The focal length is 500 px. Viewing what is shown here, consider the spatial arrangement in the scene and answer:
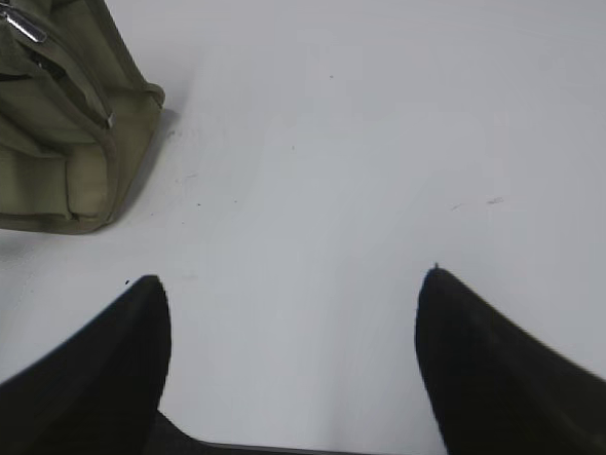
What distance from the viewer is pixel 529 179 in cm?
38.9

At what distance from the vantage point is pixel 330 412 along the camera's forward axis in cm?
31.6

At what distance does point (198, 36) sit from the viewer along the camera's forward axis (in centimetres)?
51.6

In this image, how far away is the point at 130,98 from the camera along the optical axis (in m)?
0.421

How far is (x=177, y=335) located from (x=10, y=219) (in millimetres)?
183

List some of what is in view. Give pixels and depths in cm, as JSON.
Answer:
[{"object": "yellow bag", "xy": [40, 115], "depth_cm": 35.2}]

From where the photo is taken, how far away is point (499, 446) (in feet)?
0.266

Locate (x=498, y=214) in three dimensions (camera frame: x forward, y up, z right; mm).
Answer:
(376, 10, 145)

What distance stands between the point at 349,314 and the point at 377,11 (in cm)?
32.7

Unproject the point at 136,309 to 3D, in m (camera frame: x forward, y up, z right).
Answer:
(0.100, -0.016, -0.033)

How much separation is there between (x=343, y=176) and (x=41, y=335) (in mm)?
252

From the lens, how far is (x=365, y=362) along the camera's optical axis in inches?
12.97

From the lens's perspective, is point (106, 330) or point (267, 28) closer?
point (106, 330)

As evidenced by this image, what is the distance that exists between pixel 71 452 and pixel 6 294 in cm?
36.2

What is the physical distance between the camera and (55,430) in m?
0.068

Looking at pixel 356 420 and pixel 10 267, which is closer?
pixel 356 420

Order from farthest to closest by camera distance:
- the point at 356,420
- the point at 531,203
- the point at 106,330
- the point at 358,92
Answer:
the point at 358,92, the point at 531,203, the point at 356,420, the point at 106,330

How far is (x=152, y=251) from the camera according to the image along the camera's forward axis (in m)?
0.388
